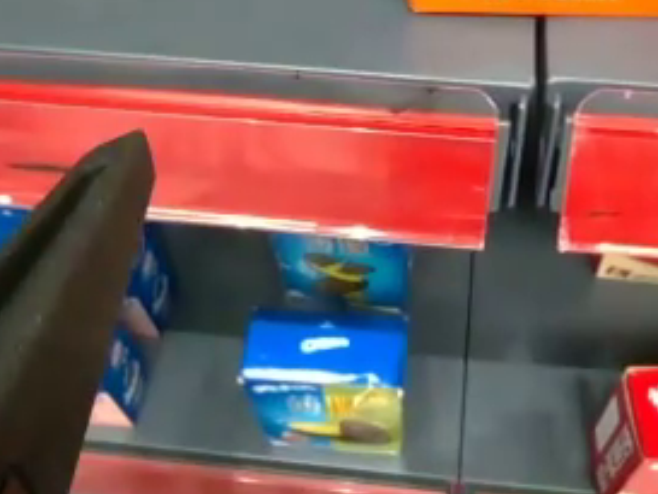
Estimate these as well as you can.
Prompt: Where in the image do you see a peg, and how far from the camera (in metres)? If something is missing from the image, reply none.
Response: none

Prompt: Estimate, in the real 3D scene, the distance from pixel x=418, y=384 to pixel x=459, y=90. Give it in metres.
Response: The straight-line distance between pixel x=418, y=384 and pixel x=459, y=90 is 0.41 metres.

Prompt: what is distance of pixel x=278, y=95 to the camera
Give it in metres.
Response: Seen from the camera, pixel x=278, y=95 lies at a depth of 0.21 metres.

